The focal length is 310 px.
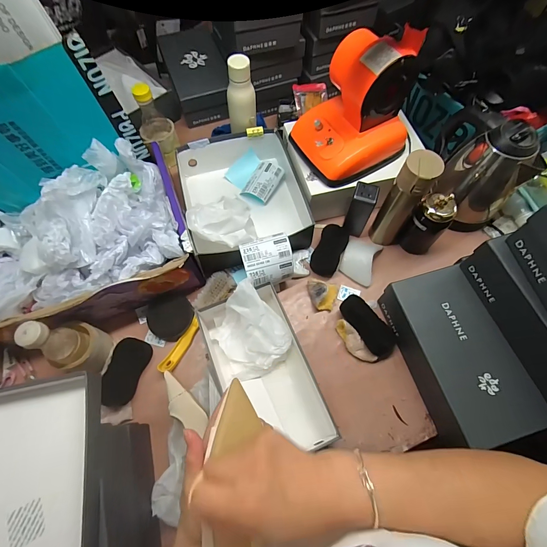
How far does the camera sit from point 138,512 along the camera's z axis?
0.444 meters

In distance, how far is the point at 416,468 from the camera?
268mm

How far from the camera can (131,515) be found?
428 millimetres

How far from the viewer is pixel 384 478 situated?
0.262 m

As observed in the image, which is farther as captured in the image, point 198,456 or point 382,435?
point 382,435

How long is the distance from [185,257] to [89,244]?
19.3cm

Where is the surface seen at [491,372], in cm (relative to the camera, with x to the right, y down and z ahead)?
(36.8, 16.8, 51.9)

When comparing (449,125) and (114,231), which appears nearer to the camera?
(114,231)

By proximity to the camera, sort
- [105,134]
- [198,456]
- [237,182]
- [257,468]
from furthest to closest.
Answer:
1. [237,182]
2. [105,134]
3. [198,456]
4. [257,468]

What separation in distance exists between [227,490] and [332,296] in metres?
0.463

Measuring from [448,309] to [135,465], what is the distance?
1.950 feet

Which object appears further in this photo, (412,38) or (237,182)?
(237,182)

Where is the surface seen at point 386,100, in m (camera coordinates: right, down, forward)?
(0.216, -0.330, 0.586)

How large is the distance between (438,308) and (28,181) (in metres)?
0.847

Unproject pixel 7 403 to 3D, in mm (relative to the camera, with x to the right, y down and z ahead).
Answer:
(-378, 184, 435)

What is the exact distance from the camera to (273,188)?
760 mm

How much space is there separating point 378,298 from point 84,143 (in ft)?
2.211

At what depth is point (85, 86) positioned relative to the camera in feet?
1.710

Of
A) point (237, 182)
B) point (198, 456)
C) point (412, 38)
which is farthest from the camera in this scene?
point (237, 182)

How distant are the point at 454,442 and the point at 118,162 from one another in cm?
80.6

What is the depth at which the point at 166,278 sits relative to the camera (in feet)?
1.968

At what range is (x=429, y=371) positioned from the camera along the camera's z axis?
534 millimetres

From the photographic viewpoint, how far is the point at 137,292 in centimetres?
60.2
